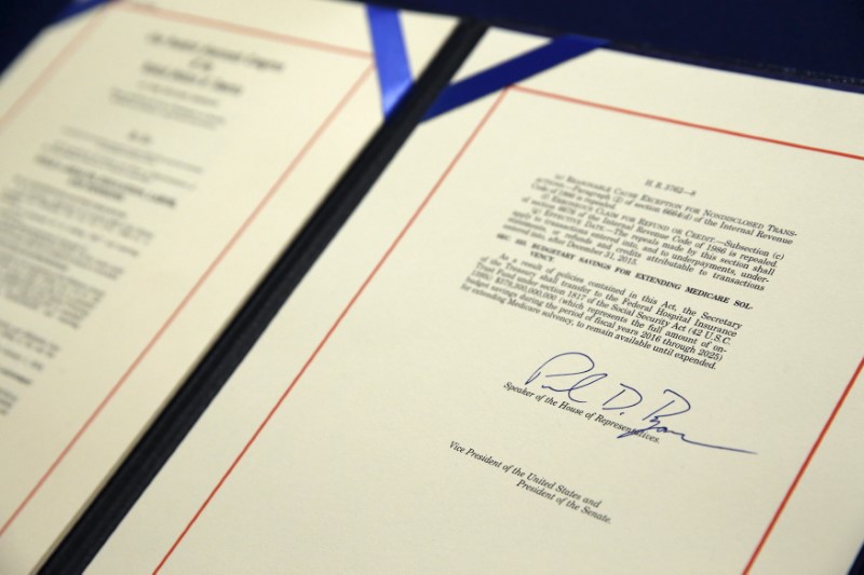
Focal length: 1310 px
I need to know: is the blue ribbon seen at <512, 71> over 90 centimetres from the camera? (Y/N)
N
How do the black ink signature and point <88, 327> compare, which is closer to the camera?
The black ink signature sits closer.
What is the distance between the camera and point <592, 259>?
It's roughly 55.2 centimetres from the lens.
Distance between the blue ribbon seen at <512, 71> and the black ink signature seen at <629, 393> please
Somewhere around 19.5 centimetres.
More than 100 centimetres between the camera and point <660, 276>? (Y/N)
N
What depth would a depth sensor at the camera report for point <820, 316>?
50.7 centimetres, roughly.
